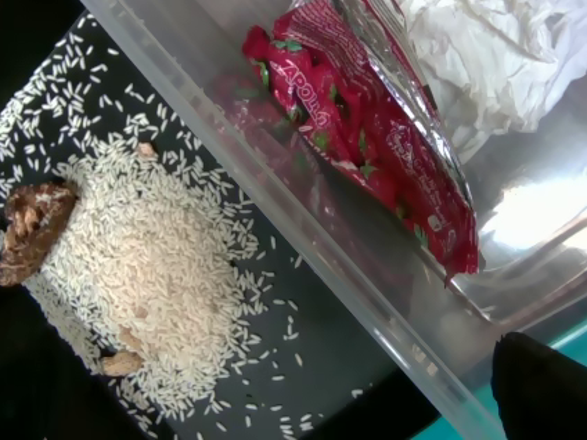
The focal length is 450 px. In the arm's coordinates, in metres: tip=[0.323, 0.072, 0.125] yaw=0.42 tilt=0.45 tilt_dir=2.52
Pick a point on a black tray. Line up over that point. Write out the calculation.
Black tray: pixel (25, 22)
Going straight down, the gripper lands at: (339, 243)
Offset right in the image ≈ -0.161 m
Offset up in the image ≈ 0.109 m
Image right, in the arm's axes = (cos(yaw), sin(yaw)) = (cos(0.42), sin(0.42)) = (0.913, 0.408)
Image up, in the arm's axes = (-sin(yaw), cos(yaw)) = (-0.408, 0.913)
Move = offset right × image right + offset up × image up = -0.161 × (0.913, 0.408) + 0.109 × (-0.408, 0.913) = (-0.191, 0.034) m
Goal = tip + move = (0.323, 0.072) + (-0.191, 0.034) = (0.132, 0.106) m
Distance to move = √((-0.191)² + 0.034²) = 0.194 m
Lined up to begin with (within 0.02 m)? 0.194 ≥ 0.02, so no
